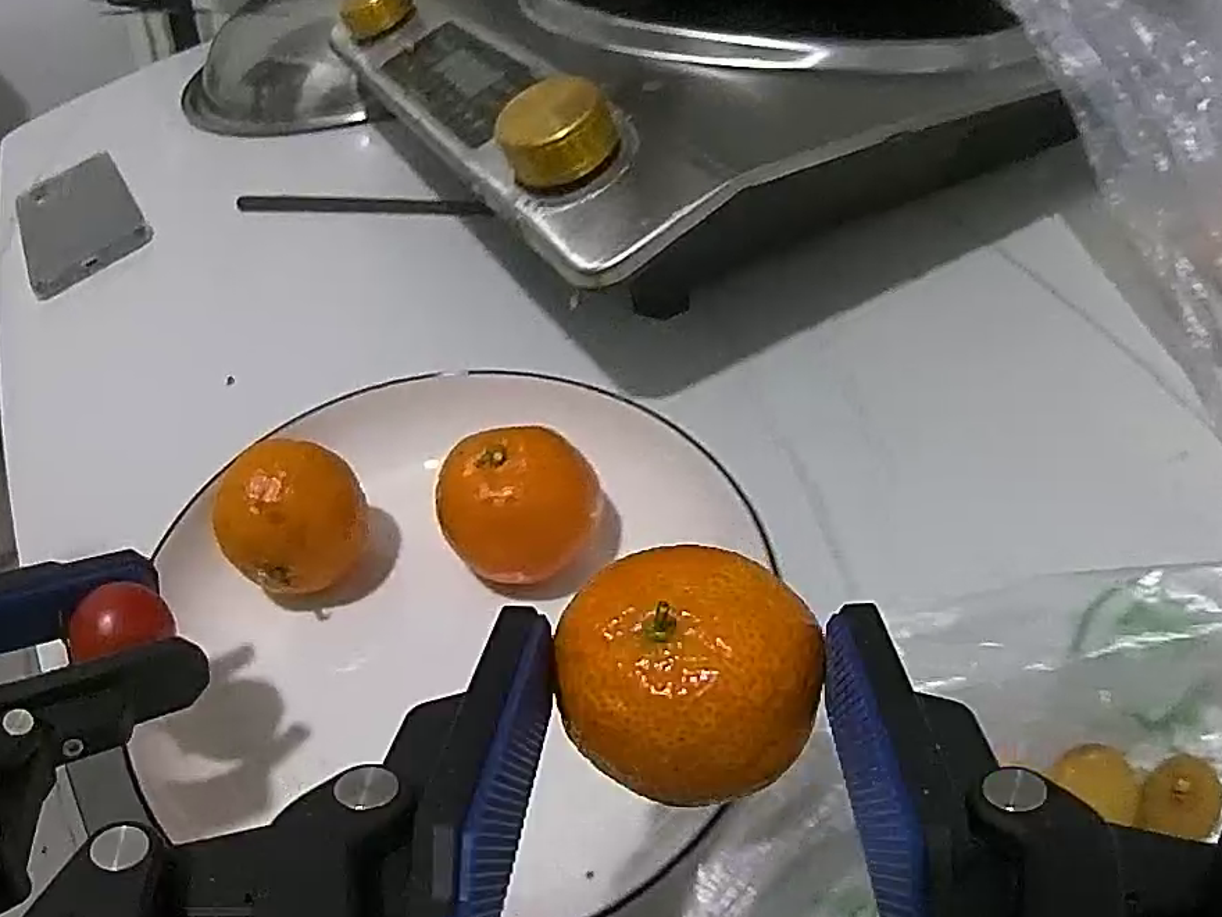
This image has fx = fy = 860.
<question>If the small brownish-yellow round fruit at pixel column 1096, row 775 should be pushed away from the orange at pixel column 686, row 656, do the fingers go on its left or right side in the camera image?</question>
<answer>left</answer>
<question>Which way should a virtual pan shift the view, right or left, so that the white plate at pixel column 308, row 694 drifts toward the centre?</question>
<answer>left</answer>
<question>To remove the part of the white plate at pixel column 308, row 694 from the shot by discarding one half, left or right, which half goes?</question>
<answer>left</answer>
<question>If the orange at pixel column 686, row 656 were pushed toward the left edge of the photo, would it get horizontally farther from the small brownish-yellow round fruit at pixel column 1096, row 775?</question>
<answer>yes</answer>
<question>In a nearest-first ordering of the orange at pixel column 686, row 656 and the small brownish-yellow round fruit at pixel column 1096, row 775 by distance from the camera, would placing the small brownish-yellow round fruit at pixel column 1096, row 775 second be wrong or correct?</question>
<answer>correct</answer>
